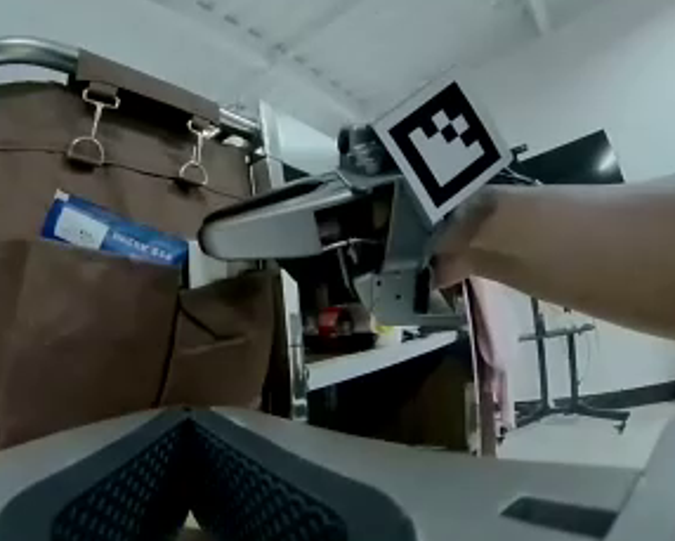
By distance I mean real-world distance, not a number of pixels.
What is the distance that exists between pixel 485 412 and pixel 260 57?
2.893 meters

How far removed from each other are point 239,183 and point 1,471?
349 millimetres

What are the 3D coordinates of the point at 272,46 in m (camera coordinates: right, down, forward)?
(-0.452, -1.984, 2.799)

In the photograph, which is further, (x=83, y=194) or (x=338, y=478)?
(x=83, y=194)

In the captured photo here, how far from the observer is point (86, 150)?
21.7 cm

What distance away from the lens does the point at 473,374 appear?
3.222 feet

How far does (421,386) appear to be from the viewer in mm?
1050

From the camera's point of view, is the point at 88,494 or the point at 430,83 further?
the point at 430,83

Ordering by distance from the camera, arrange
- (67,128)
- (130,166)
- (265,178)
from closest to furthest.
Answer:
(67,128) < (130,166) < (265,178)

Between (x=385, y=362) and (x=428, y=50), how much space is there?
3582mm

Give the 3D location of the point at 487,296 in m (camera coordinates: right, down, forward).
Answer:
(0.434, 0.077, 1.090)

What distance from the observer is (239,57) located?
260.8cm

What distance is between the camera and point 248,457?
8.2cm

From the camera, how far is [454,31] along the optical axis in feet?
9.956

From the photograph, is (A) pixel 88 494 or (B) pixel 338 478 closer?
(A) pixel 88 494

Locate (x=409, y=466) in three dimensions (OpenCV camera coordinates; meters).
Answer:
(0.019, 0.045, 0.084)

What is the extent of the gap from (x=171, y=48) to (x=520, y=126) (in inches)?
125.70

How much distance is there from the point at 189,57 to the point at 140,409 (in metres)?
3.034

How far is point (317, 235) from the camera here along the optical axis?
21.8 cm

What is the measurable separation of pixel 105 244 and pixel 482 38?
13.236ft

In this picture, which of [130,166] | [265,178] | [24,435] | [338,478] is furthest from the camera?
[265,178]

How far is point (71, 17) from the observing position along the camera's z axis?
158.4cm

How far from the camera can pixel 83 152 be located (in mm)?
215
